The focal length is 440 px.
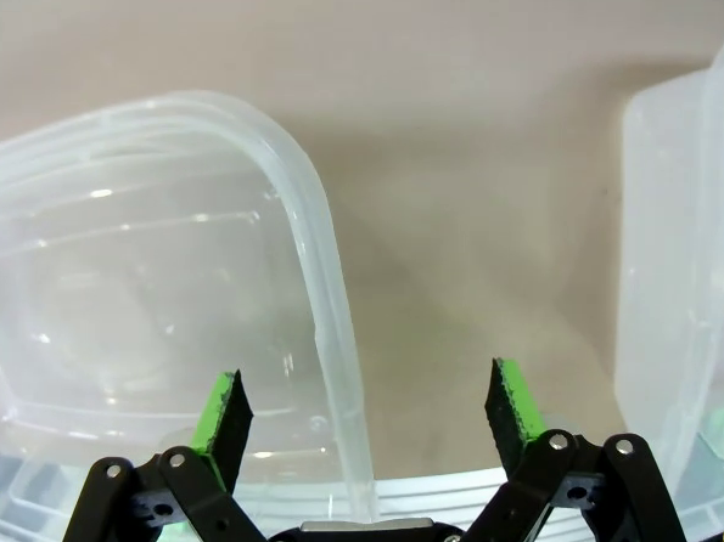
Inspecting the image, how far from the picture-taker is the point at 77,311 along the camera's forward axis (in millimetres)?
218

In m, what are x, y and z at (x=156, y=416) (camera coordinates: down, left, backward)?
(0.088, 0.124, -0.238)

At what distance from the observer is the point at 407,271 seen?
0.653ft

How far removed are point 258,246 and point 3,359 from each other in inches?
8.89

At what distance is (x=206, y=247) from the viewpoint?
0.659 ft

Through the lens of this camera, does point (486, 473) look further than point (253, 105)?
Yes

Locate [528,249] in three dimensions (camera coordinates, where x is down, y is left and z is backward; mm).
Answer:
(-10, -76, -193)

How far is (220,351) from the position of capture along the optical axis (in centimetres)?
21.9

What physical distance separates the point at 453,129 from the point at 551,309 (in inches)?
3.85

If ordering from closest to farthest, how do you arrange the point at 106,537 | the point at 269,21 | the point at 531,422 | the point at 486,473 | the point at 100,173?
the point at 106,537
the point at 531,422
the point at 269,21
the point at 100,173
the point at 486,473

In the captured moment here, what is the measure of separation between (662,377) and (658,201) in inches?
4.15

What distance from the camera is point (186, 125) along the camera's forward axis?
183 mm

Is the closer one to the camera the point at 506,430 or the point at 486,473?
the point at 506,430

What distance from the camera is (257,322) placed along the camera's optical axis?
0.212 metres

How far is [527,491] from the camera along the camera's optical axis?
0.080 metres

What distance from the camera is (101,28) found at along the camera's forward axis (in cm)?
16.8

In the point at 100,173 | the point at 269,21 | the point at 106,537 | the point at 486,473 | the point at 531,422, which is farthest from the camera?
the point at 486,473

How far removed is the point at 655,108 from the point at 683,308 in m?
0.108

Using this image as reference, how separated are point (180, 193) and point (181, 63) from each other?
0.061 meters

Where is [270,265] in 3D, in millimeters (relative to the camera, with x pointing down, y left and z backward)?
(-3, 42, -202)

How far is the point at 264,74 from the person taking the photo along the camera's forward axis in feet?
0.572

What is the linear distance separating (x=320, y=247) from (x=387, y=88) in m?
0.076
